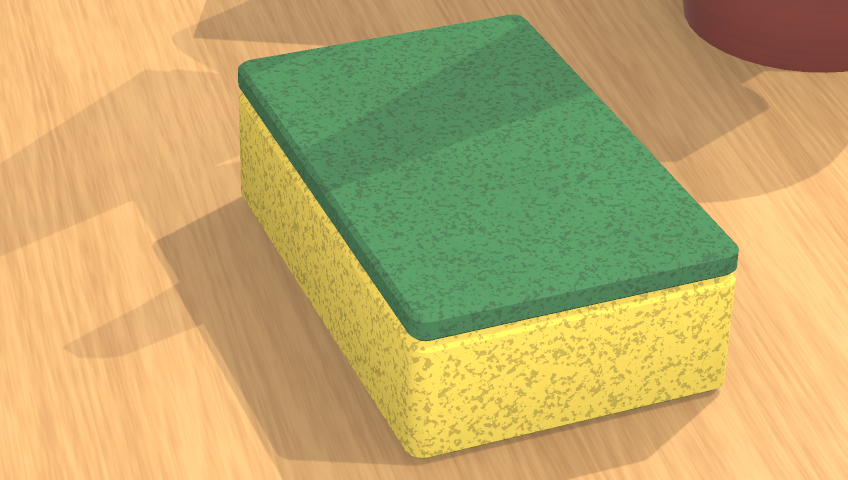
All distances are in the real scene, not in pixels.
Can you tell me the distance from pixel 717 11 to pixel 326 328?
158mm

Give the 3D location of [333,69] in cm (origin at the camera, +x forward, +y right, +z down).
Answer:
(52.0, -2.0, -3.8)

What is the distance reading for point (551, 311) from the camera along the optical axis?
452mm

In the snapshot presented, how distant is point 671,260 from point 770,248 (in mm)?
75

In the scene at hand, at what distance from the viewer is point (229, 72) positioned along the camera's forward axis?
0.590m

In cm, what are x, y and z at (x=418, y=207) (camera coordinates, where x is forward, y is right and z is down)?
(47.3, -0.1, -0.7)

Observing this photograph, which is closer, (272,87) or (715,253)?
(715,253)

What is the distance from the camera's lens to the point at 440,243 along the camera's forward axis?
0.462 meters

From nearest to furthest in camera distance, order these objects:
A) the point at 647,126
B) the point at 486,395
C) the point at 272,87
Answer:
the point at 486,395
the point at 272,87
the point at 647,126

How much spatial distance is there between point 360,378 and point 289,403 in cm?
1.5

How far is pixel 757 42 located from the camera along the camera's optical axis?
1.952ft

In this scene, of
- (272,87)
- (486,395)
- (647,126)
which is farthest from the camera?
(647,126)

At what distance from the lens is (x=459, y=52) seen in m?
0.528

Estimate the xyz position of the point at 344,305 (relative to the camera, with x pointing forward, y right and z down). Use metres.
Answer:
(0.480, -0.016, 0.013)

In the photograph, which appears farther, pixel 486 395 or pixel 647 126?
pixel 647 126

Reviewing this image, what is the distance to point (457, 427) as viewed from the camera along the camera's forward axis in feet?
1.502

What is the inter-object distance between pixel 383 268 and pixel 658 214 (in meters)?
0.059

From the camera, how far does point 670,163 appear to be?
1.829 ft

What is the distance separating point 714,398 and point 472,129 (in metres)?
0.077

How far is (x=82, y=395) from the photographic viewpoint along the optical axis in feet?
1.564

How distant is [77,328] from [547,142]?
106 millimetres

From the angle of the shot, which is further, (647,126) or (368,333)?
(647,126)

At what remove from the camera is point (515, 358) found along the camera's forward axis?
0.454m
